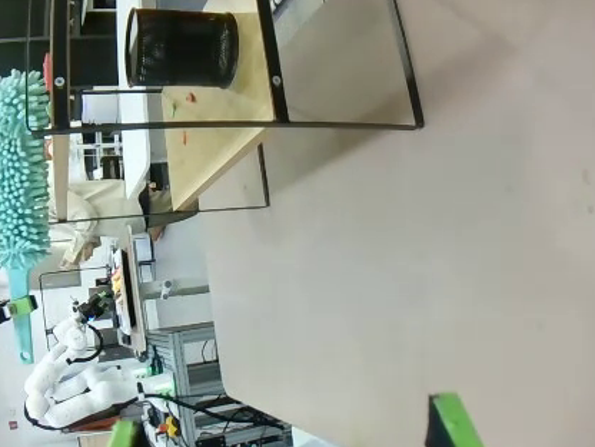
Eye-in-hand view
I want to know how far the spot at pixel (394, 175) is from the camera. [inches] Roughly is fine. The camera is 22 in from the spot at pixel (394, 175).
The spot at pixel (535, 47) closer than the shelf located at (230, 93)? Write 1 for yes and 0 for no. 1
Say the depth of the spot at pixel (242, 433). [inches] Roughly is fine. 98 in or so.
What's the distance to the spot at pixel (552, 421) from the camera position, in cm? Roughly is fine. 37 cm from the camera.
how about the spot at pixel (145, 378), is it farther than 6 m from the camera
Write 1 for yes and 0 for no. 0
